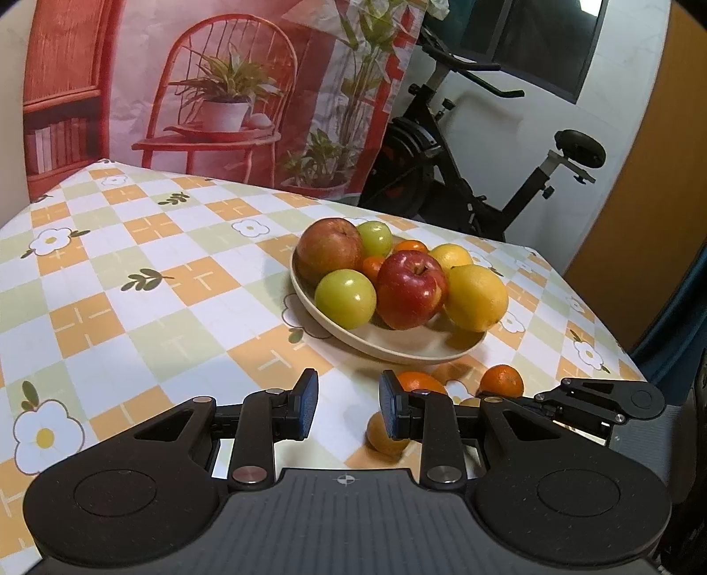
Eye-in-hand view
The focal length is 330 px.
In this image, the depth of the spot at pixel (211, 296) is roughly 26.0cm.
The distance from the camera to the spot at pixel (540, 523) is 4.0cm.
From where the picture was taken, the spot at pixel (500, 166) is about 129.0cm away.
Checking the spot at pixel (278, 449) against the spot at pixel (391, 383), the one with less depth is the spot at pixel (391, 383).
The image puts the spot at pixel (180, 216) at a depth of 34.2cm.
